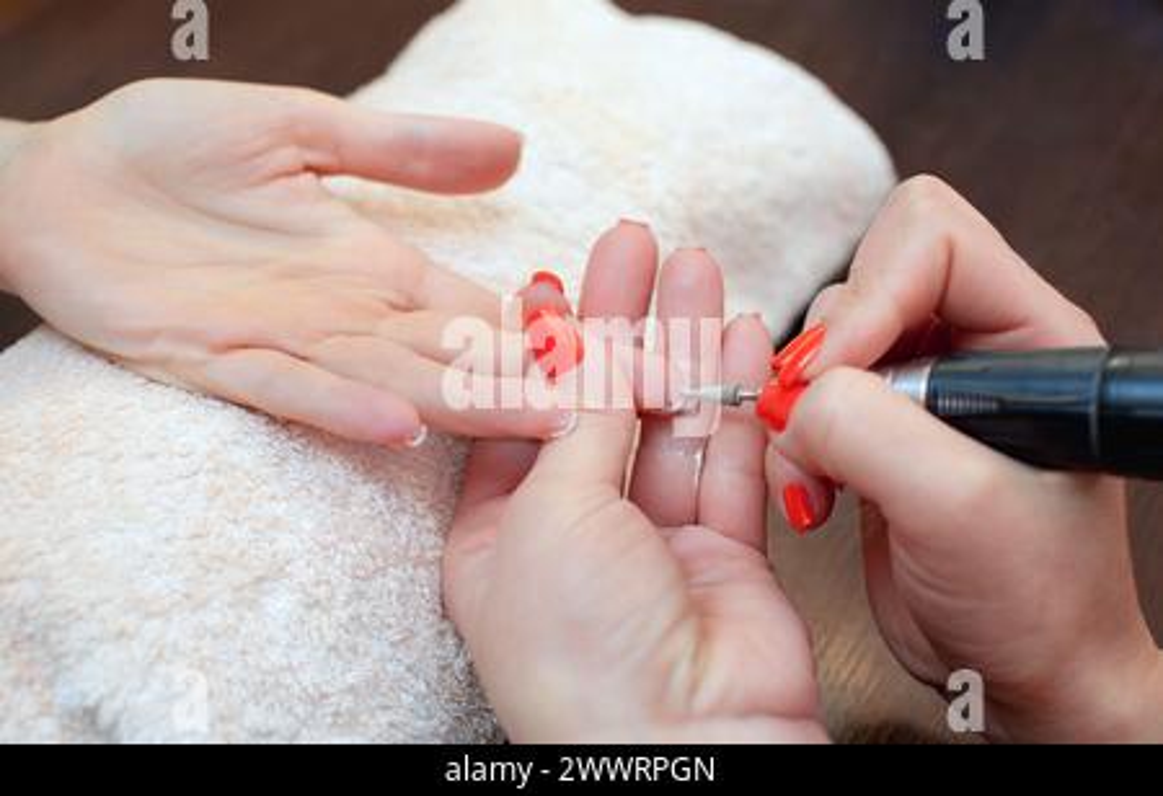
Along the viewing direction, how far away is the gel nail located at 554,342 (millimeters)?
525 millimeters

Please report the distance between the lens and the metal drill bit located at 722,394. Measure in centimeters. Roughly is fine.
53 centimeters

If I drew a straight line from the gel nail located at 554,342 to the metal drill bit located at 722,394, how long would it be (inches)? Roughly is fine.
2 inches

